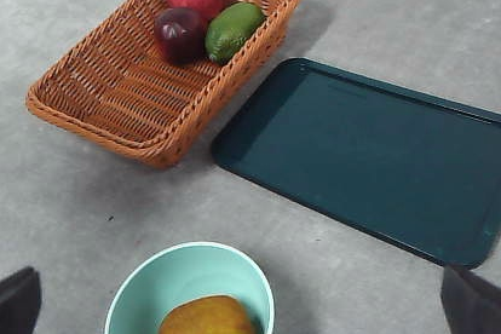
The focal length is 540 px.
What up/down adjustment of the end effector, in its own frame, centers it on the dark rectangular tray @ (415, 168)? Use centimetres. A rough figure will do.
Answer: It's 12 centimetres down.
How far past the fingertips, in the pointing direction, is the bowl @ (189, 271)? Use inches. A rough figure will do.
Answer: Looks like 10 inches.
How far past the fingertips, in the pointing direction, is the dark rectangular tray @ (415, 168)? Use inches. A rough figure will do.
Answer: Looks like 13 inches.
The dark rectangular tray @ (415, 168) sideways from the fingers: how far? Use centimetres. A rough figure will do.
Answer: 15 centimetres right, approximately.
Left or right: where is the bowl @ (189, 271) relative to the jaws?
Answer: left
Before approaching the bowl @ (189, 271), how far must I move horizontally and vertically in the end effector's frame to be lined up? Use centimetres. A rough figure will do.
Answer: You'd move 4 centimetres left and 17 centimetres down.
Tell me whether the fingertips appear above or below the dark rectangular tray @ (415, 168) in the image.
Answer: In the image, the fingertips are below the dark rectangular tray @ (415, 168).
